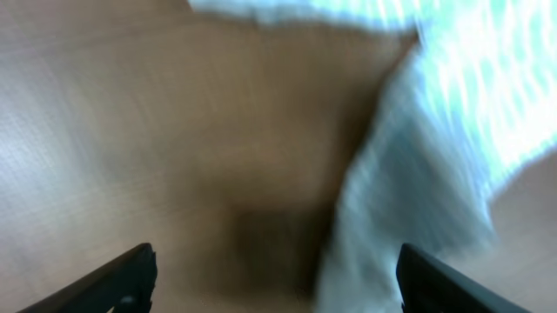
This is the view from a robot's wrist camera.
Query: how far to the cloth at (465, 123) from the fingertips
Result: ~16.7 centimeters
